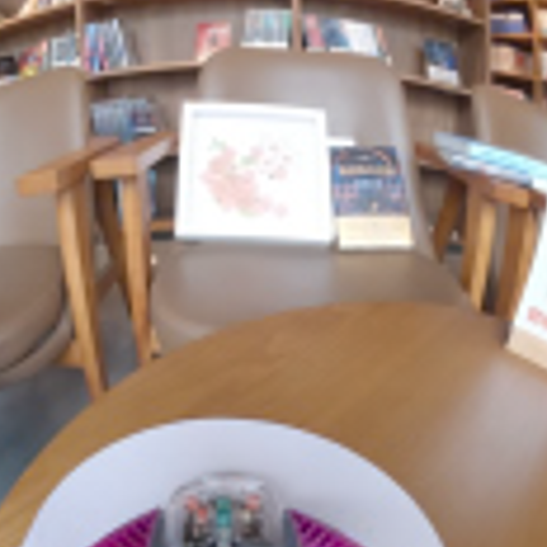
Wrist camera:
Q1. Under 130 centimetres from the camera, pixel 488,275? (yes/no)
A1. yes

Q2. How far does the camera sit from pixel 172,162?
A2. approximately 195.6 centimetres

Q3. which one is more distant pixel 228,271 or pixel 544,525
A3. pixel 228,271

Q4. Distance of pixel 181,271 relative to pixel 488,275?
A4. approximately 66.9 centimetres

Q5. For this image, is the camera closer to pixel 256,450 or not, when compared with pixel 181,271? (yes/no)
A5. yes

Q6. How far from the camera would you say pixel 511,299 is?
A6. approximately 68.6 centimetres

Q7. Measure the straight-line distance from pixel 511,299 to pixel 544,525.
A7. approximately 58.1 centimetres

